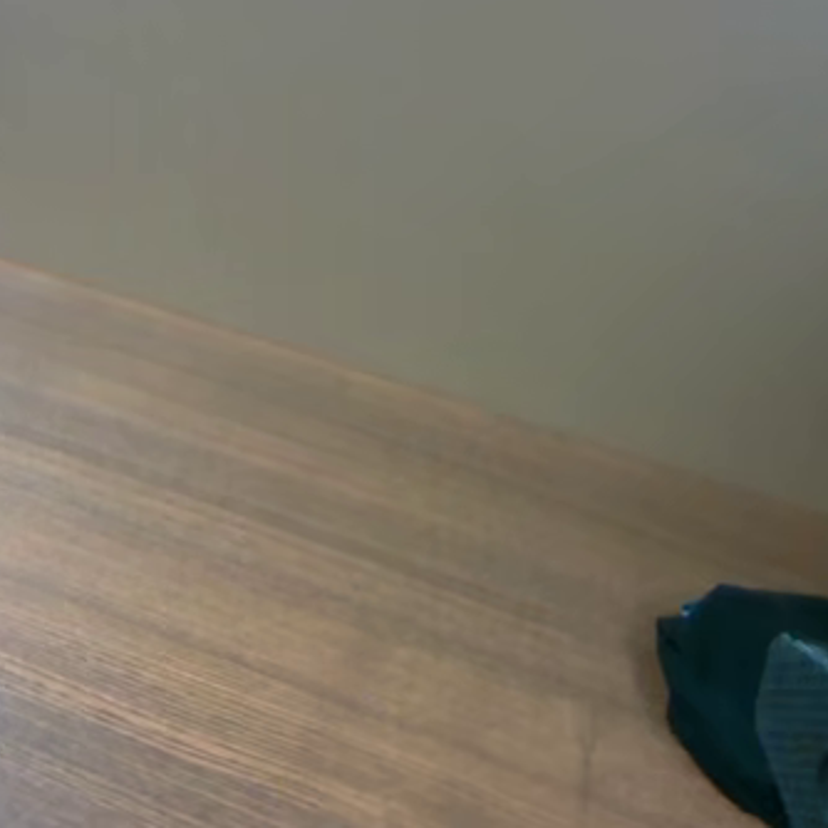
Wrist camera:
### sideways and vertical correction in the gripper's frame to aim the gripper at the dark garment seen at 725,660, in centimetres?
right: 15.8; down: 21.2

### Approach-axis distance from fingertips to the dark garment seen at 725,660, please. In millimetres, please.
223

